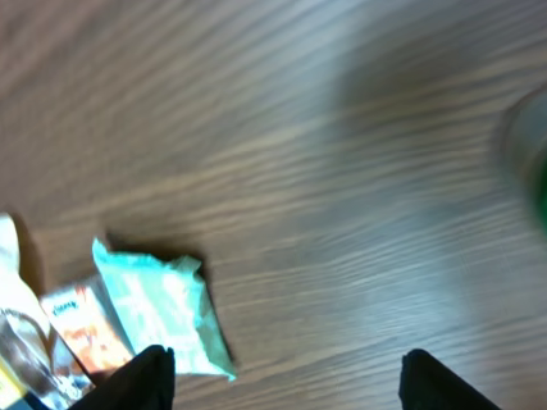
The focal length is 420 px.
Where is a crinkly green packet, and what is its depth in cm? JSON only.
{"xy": [159, 296], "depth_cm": 28.4}
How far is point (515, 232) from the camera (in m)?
0.24
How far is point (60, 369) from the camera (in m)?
0.36
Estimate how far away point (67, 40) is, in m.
0.25
